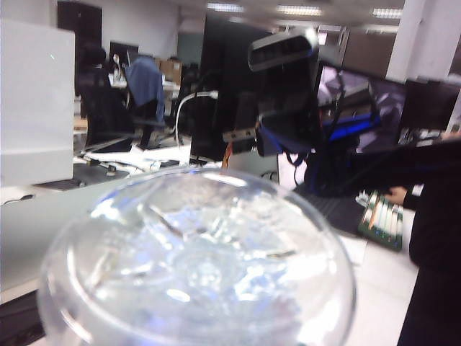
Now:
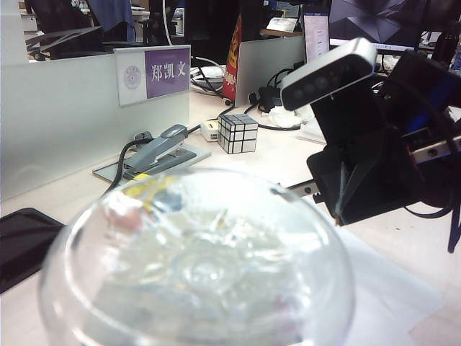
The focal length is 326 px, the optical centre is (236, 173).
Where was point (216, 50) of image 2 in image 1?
[215, 151]
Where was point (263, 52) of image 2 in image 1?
[249, 159]
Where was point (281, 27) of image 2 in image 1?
hidden
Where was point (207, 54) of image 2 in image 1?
[208, 155]
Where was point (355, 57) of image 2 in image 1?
moved
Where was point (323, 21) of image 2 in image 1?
hidden
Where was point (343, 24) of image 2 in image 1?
hidden
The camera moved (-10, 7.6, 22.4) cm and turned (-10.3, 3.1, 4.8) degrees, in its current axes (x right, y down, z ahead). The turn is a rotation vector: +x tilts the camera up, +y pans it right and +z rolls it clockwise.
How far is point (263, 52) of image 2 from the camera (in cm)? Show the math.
Match in image 1: (249, 159)
Lens distortion: small
Corrected for the turn = (249, 159) rotated by (10.3, -3.1, -4.8) degrees = (228, 99)
Disparity in y = 99 - 52 = 47 px
Pixels from centre = 99 - 173 = -74 px
Depth = (focal length * move down - pixels from centre * move ahead) / disparity = (326 * 7.6 - (-74) * 22.4) / 47 = (2477.6 - (-1657.6)) / 47 = 4135.2 / 47 = 88.0 cm
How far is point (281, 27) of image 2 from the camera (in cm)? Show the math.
Match in image 1: hidden, so can't triangulate
Depth ~ 121.7 cm
